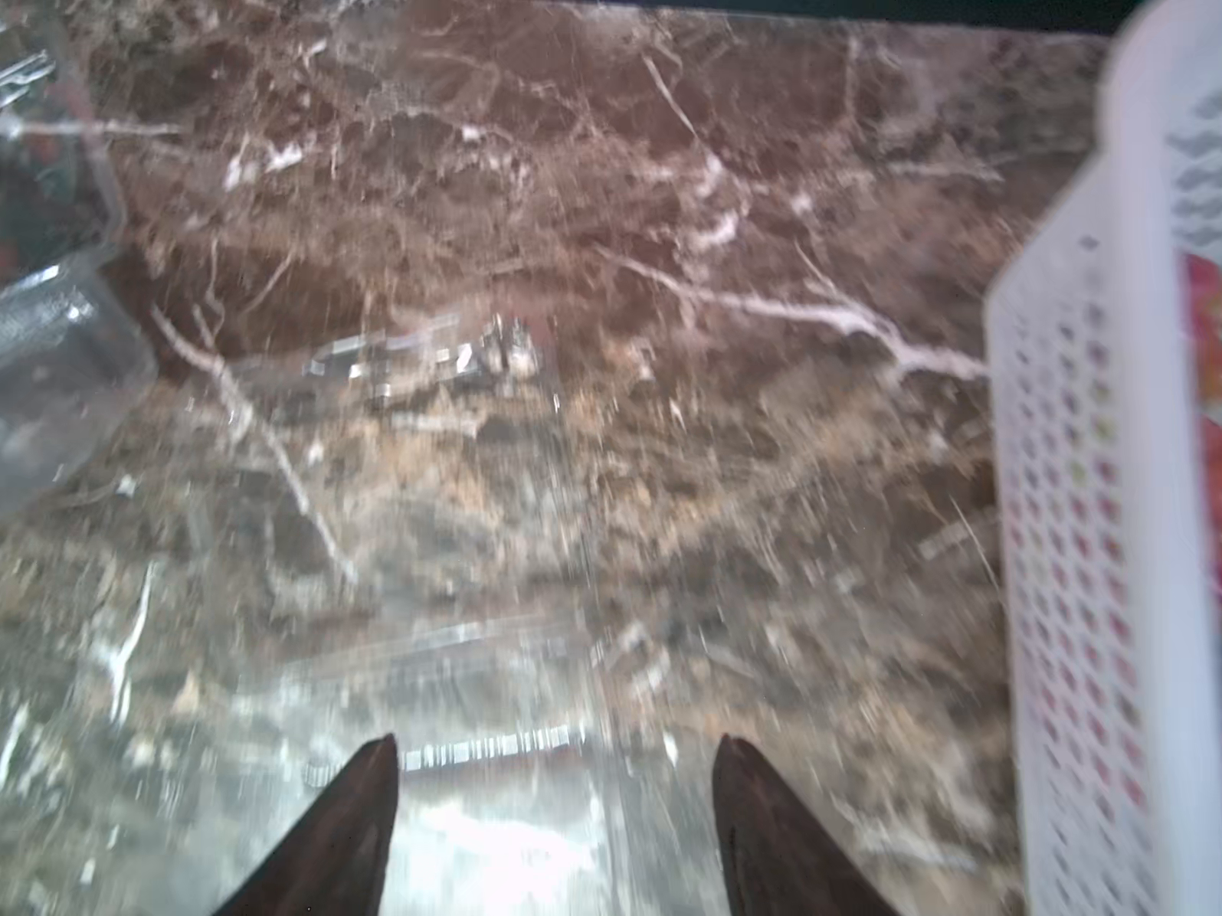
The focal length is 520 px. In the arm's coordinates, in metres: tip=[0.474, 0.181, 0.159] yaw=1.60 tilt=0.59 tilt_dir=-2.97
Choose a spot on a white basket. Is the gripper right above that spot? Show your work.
White basket: at (1122, 710)
Where the gripper would land: (581, 628)
Offset right in the image ≈ 0.168 m
Offset up in the image ≈ -0.009 m
Image right, in the arm's axes = (cos(yaw), sin(yaw)) = (cos(1.60), sin(1.60)) = (-0.029, 1.000)
Image up, in the arm's axes = (-sin(yaw), cos(yaw)) = (-1.000, -0.029)
Move = offset right × image right + offset up × image up = 0.168 × (-0.029, 1.000) + (-0.009) × (-1.000, -0.029) = (0.004, 0.168) m
Target = tip + move = (0.474, 0.181) + (0.004, 0.168) = (0.478, 0.349) m
Length of the move = √(0.004² + 0.168²) = 0.168 m
Lined up (within 0.02 m)? 0.168 ≥ 0.02, so no
